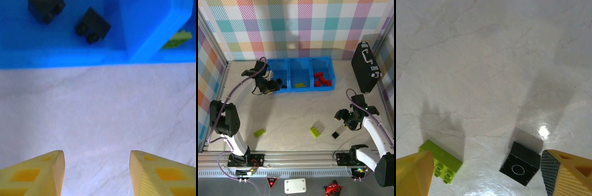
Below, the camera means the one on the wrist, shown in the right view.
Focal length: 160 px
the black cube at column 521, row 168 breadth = 3 cm.
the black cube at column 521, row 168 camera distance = 16 cm.
